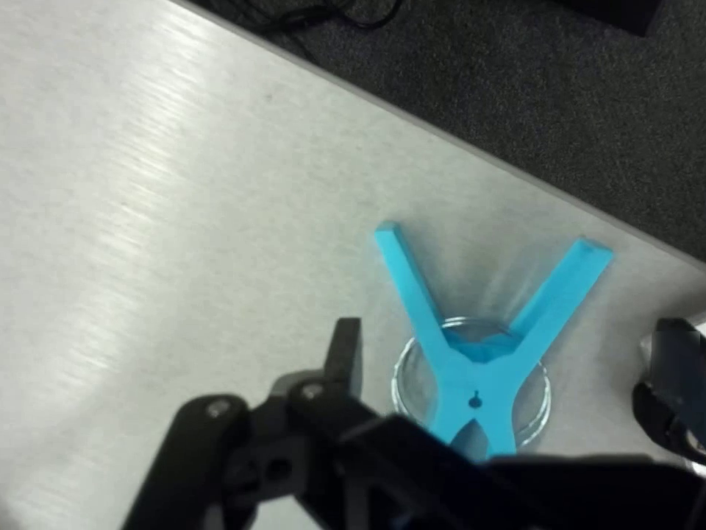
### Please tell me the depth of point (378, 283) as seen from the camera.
It's about 20.9 cm away.

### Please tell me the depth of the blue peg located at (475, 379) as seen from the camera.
It's about 18.7 cm away.

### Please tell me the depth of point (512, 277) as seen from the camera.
It's about 20.0 cm away.

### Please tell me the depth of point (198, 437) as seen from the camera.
It's about 10.2 cm away.

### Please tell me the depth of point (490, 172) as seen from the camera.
It's about 19.1 cm away.

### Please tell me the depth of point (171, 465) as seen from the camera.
It's about 9.5 cm away.

